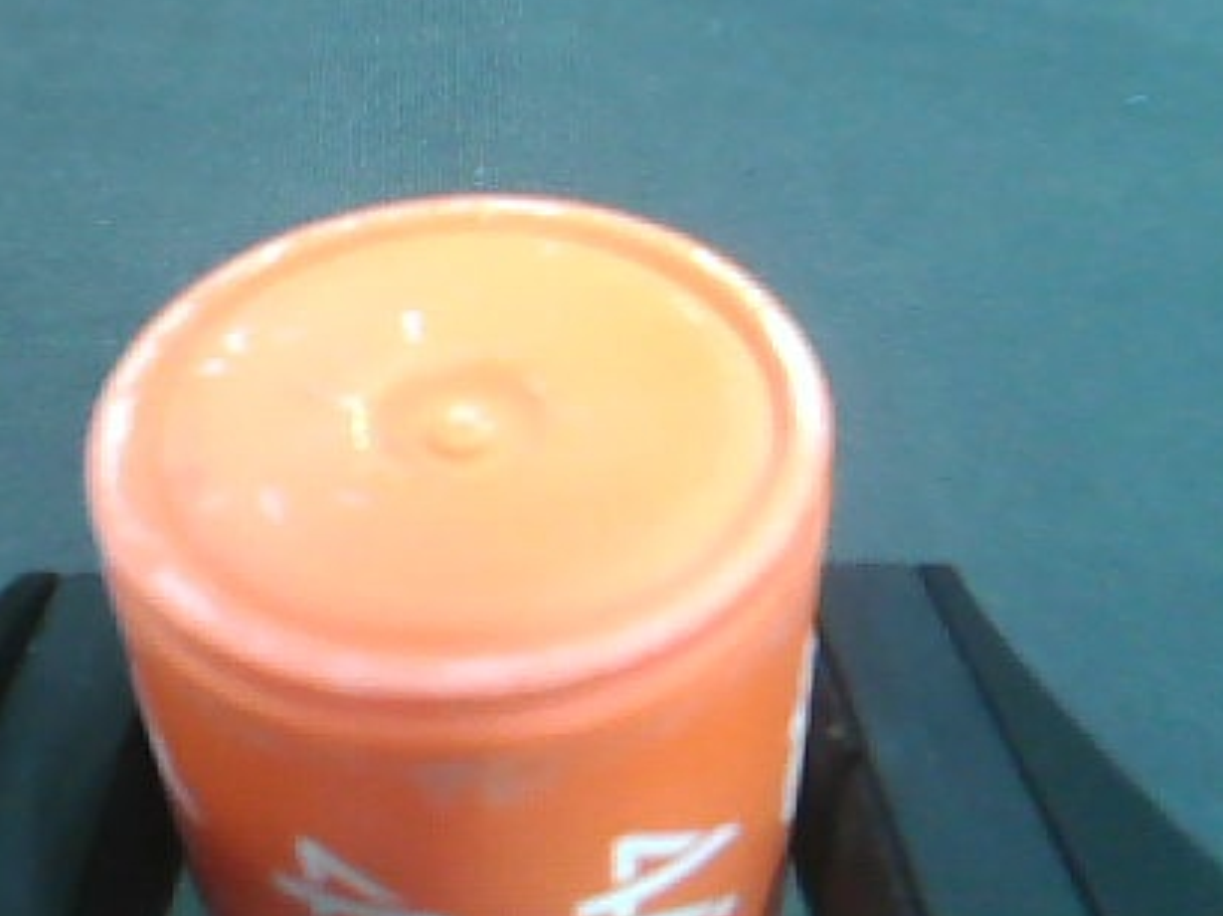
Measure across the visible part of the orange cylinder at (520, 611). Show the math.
Physical size ≈ 4.0 cm
Edges: (117, 611), (812, 611)
Apparent size = 812 - 117 = 695 px
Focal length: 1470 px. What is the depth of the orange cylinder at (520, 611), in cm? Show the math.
Depth = focal length × physical size / apparent size = 1470 × 4.0 / 695 = 8.5 cm
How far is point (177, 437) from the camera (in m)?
0.090
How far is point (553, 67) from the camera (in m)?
0.533
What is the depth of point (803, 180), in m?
0.499
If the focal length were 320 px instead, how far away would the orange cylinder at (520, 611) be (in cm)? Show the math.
Depth = focal length × physical size / apparent size = 320 × 4.0 / 695 = 1.8 cm
